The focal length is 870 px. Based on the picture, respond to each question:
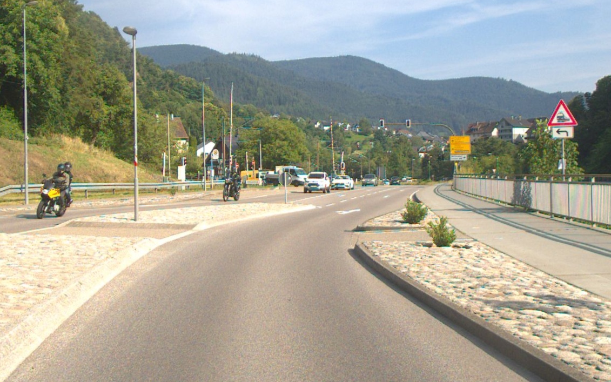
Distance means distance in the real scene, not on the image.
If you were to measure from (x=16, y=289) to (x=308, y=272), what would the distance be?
5.73 m

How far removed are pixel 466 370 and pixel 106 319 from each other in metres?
3.93

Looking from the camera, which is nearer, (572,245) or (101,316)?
(101,316)

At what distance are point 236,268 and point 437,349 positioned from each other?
792 centimetres

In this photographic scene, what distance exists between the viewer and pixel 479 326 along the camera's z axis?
27.7 ft

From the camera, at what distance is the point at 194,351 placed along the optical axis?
24.0ft

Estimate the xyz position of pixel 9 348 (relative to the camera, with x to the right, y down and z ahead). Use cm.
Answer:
(-233, 119, 681)

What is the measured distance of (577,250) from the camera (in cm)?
1643

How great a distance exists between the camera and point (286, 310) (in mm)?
9770

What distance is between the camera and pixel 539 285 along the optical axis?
36.5 ft

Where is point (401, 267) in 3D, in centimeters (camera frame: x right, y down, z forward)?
(151, 113, 1379)

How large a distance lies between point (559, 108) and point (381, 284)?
54.7 ft

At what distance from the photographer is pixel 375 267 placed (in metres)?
14.4

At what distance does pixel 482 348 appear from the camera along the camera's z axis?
7.66 meters

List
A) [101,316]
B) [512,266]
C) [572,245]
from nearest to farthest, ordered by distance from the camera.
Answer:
[101,316]
[512,266]
[572,245]

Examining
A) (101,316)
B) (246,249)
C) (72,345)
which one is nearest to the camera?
(72,345)

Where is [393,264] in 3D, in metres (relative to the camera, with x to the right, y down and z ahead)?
(1.44, 1.15, 14.44)

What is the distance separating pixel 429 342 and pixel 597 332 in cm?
143

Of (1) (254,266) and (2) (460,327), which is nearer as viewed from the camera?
(2) (460,327)

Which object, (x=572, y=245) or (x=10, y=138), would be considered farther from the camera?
(x=10, y=138)

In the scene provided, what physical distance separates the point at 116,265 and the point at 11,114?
63.8 meters

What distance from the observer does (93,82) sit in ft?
251

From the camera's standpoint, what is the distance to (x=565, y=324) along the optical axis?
807 cm
